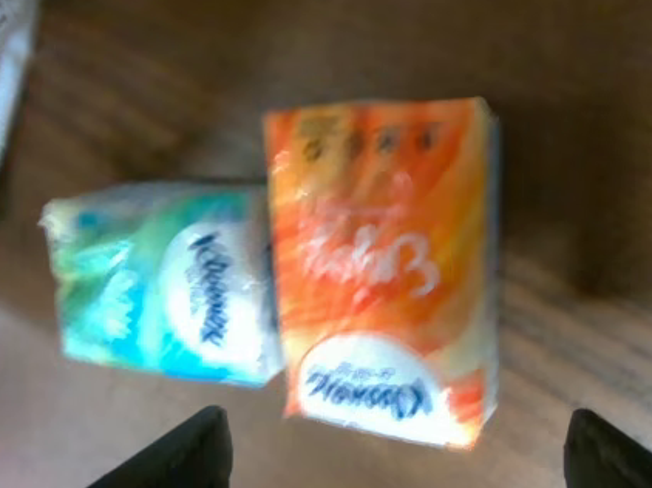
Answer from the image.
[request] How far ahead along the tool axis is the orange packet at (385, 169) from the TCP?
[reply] roughly 2.9 centimeters
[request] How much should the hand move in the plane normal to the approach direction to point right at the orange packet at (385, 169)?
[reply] 0.2 centimeters left, 4.3 centimeters up
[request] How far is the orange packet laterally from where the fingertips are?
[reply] 0.2 centimeters left
